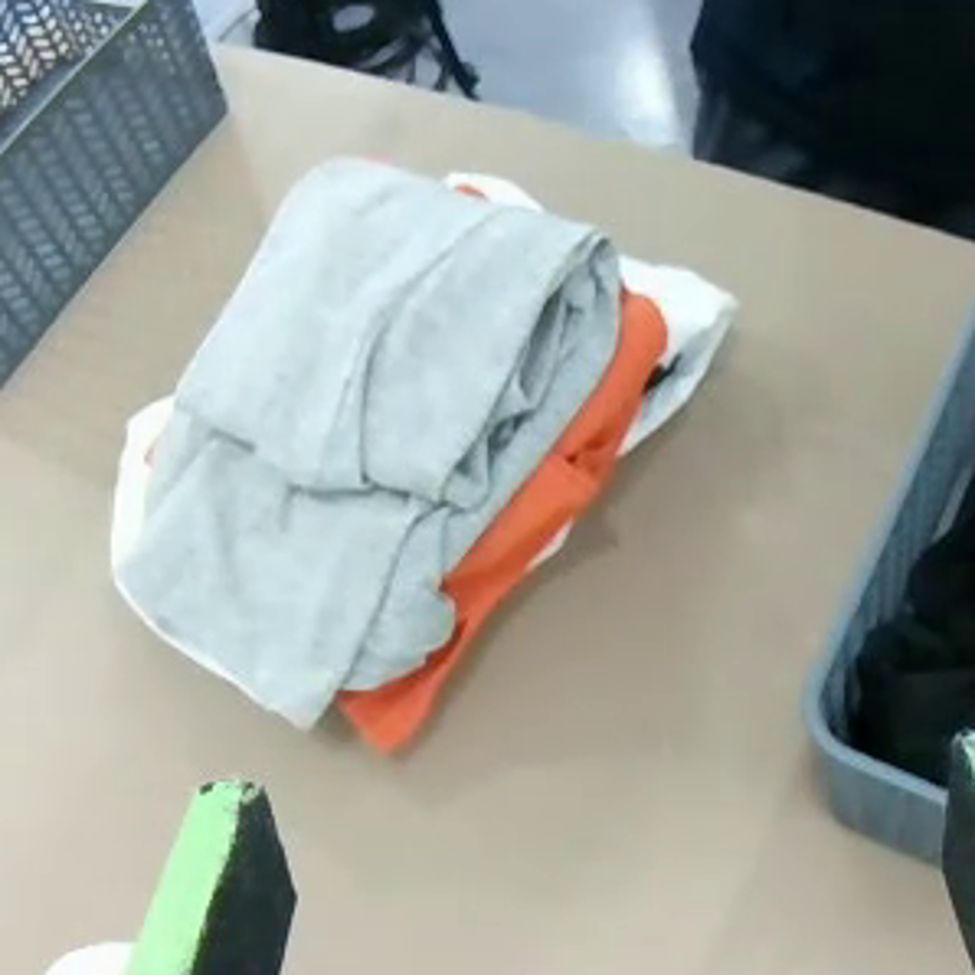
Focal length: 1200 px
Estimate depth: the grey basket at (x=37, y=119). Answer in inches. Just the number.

24.0

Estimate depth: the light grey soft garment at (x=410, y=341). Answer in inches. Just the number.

19.3

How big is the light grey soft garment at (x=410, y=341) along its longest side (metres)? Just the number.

0.240

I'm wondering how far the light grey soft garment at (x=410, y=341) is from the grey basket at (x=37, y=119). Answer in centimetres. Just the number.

32.7

